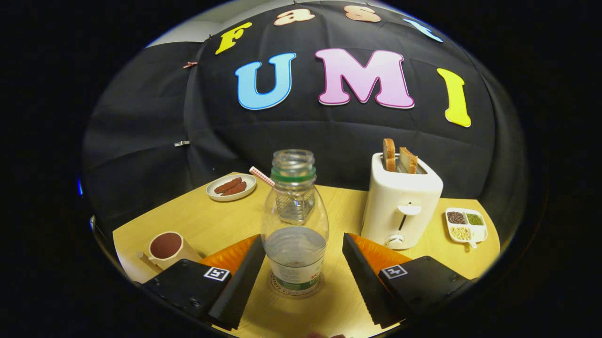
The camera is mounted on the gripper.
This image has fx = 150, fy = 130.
does the white toaster located at (401, 206) sit closer to the lens than the wooden table located at (211, 220) does
(Y/N)
Answer:
Y.
does point (398, 137) sit closer to the lens than point (280, 225) does
(Y/N)
Answer:
N.
does point (263, 96) sit closer to the lens than point (232, 262) does
(Y/N)
Answer:
N.
does point (287, 118) sit closer to the lens than point (369, 90) does
(Y/N)
Answer:
N.
What's the 3D distance the wooden table located at (211, 220) to the white toaster located at (401, 206)?
Answer:
17.0 inches.
How far back from the lens is point (235, 184)?
Answer:
20.8 inches.
